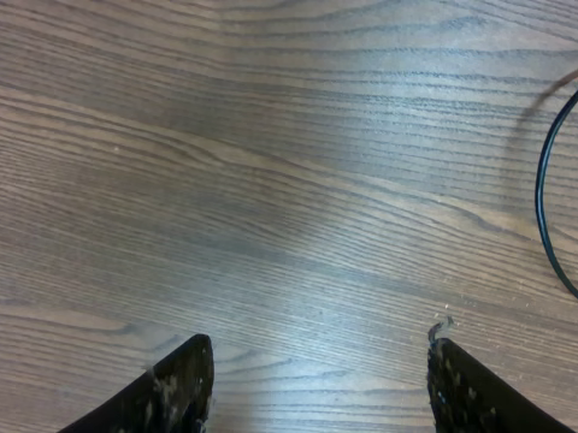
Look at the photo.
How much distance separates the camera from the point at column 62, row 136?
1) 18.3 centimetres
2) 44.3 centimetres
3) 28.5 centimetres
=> 3
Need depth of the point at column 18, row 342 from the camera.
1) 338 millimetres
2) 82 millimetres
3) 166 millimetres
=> 1
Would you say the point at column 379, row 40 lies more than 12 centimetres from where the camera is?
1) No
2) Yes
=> 2
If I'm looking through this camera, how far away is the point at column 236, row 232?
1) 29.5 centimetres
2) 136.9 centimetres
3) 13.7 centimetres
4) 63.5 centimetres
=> 1
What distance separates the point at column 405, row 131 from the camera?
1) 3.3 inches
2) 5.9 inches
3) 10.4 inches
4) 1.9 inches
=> 3
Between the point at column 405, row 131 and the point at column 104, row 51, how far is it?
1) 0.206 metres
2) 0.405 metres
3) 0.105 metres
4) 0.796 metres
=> 1
